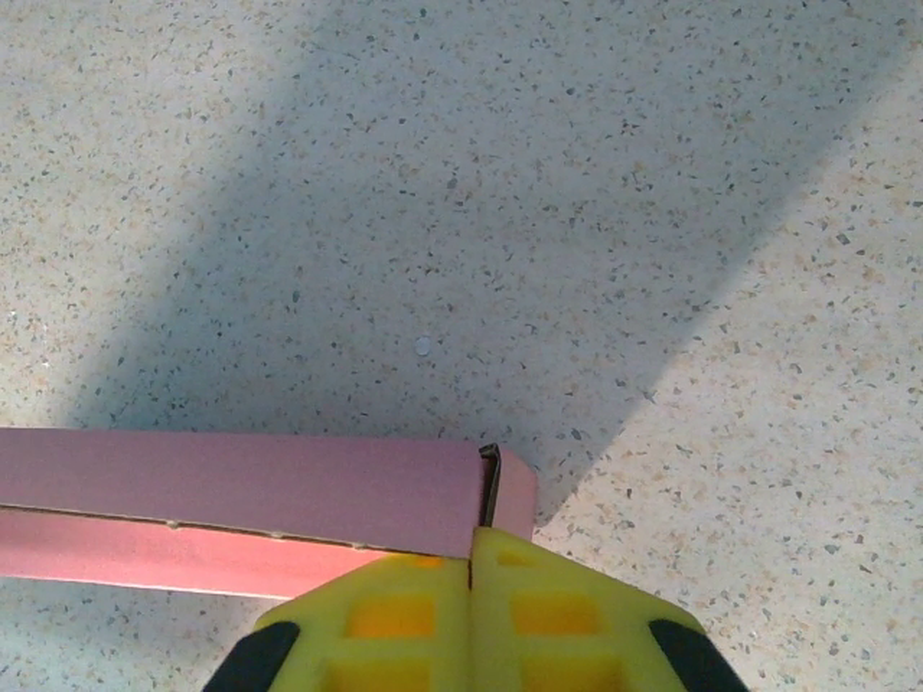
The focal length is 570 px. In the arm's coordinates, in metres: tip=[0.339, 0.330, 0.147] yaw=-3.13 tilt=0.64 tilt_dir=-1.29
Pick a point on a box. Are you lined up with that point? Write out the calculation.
Box: pixel (212, 512)
Going straight down, the gripper lands at: (538, 490)
Offset right in the picture ≈ -0.047 m
Offset up in the picture ≈ 0.008 m (as if seen from straight overhead; perspective puts the point's pixel below the landing spot)
Picture right, in the arm's axes = (cos(yaw), sin(yaw)) = (cos(-3.13), sin(-3.13)) = (-1.000, -0.012)
Picture up, in the arm's axes = (-sin(yaw), cos(yaw)) = (0.012, -1.000)
Move = offset right · picture right + offset up · picture up = -0.047 · (-1.000, -0.012) + 0.008 · (0.012, -1.000) = (0.047, -0.007) m
Target = tip + move = (0.339, 0.330) + (0.047, -0.007) = (0.386, 0.323) m
Distance to move = √(0.047² + (-0.007)²) = 0.048 m
Lined up (within 0.02 m)? 0.048 ≥ 0.02, so no
